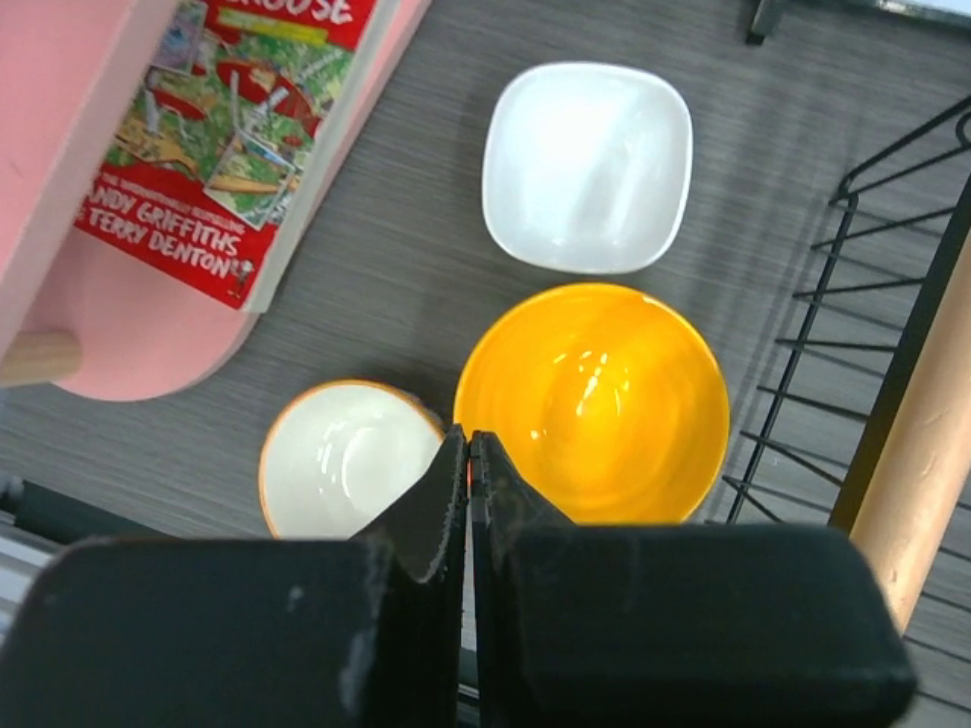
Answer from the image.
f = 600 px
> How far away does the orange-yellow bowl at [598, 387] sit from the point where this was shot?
312 mm
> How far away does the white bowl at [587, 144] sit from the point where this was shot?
330 mm
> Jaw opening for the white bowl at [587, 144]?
103 mm
